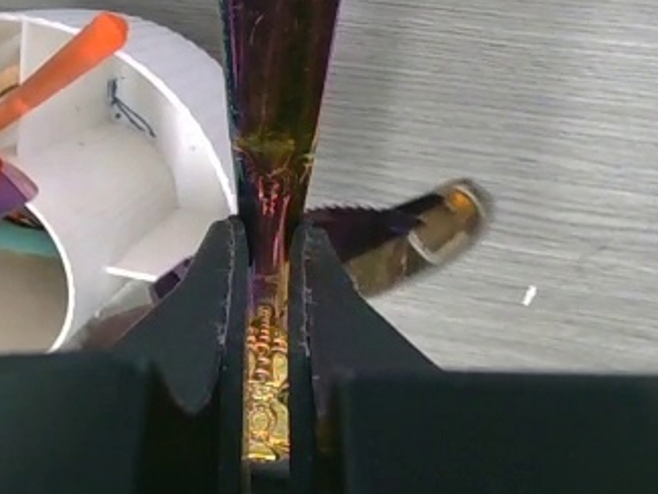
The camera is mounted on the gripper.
Input: Which is the more distant of the surface at (181, 339) and the surface at (387, 191)? Return JSON.
Output: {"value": "surface at (387, 191)"}
Input: Which object has the greater depth, the surface at (573, 462) or the surface at (347, 37)? Return JSON.
Output: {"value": "surface at (347, 37)"}
Input: Tell me which of the surface at (272, 264) and the surface at (420, 61) is more distant from the lens. Return JSON.
Output: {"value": "surface at (420, 61)"}
